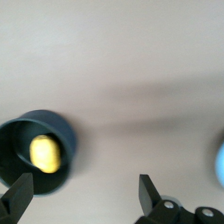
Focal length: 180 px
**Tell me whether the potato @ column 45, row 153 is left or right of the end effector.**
Left

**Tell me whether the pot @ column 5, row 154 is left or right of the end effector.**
Left

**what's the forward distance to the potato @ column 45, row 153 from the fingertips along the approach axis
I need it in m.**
0.211 meters

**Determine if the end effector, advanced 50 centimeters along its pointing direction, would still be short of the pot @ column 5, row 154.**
No

